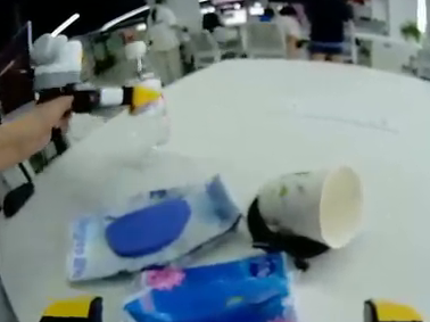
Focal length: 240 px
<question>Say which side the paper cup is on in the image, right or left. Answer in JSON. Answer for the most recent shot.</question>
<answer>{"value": "right"}</answer>
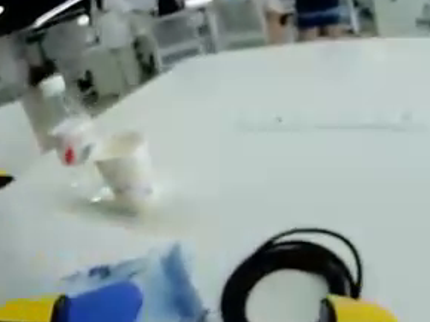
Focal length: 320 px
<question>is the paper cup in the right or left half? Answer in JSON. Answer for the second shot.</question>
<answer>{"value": "left"}</answer>
